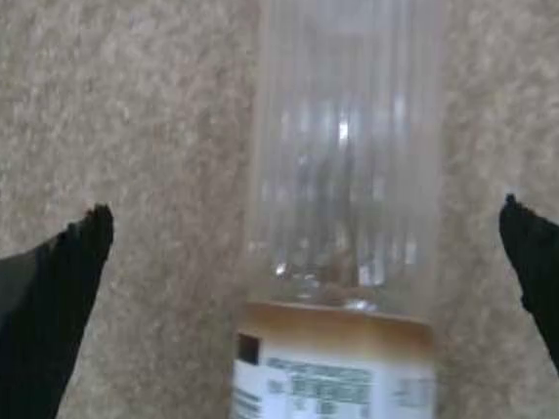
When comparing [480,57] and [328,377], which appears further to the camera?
[480,57]

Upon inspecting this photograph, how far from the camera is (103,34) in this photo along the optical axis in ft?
0.607

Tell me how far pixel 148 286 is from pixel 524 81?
0.141m

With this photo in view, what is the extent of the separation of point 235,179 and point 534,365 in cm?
10.9

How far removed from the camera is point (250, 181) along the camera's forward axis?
0.557ft

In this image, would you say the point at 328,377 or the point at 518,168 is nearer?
the point at 328,377

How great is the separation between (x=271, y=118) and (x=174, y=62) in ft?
0.134

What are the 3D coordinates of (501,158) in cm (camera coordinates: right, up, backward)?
(7.4, 1.3, -16.0)

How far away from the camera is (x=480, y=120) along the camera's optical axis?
6.41 inches

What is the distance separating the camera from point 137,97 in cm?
18.0

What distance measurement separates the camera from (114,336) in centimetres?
16.8

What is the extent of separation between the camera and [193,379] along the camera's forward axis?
6.41 inches

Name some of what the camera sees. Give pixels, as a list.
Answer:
- small bottle (344, 264)

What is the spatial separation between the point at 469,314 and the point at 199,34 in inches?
4.79

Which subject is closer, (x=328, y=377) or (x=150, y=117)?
(x=328, y=377)

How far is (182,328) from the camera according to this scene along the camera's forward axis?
166 mm

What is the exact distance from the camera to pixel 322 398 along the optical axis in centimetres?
10.5

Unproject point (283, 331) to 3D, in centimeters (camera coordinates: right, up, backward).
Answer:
(0.1, -2.1, -11.1)
